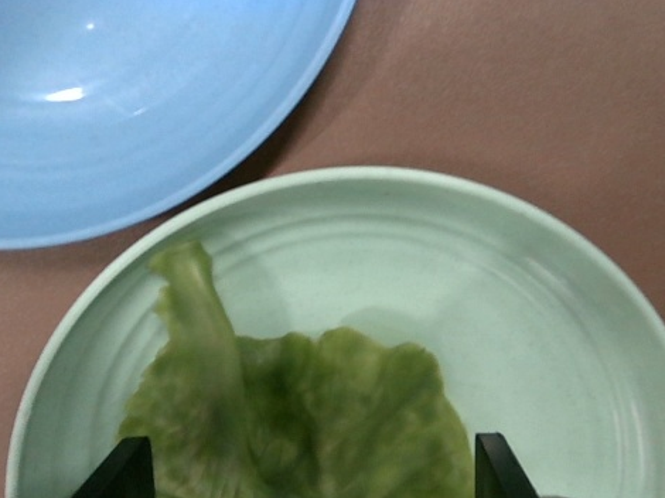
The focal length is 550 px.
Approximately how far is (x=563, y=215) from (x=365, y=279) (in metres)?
0.065

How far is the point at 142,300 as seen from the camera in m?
0.157

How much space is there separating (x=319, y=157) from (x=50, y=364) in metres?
0.093

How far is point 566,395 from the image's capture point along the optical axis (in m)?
0.166

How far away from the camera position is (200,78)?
15.5 cm

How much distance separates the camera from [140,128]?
0.157 metres

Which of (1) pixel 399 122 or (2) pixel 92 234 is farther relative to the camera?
(1) pixel 399 122

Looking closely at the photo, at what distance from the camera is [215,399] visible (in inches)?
6.06

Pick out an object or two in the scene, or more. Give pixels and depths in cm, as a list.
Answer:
- pale green plate [575, 311]: 15.7 cm

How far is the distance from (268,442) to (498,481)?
0.235 ft

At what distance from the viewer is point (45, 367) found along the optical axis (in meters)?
0.147

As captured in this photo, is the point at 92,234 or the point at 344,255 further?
the point at 344,255

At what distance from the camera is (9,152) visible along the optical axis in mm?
158

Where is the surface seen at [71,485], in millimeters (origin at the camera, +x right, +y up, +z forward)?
(-78, -71, 166)

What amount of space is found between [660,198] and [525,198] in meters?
0.042

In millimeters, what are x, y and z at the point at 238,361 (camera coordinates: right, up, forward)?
(-26, -32, 156)

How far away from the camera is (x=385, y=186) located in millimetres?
145
